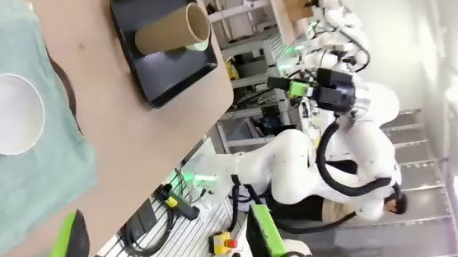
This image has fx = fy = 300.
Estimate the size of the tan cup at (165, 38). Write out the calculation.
Physical size ≈ 17.1 cm
Edge pixels: (140, 51), (206, 17)
Size in the image = √((206 - 140)² + (51 - 17)²) = 74 px
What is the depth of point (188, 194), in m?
1.026
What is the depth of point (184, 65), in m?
0.836
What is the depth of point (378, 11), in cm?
432.1
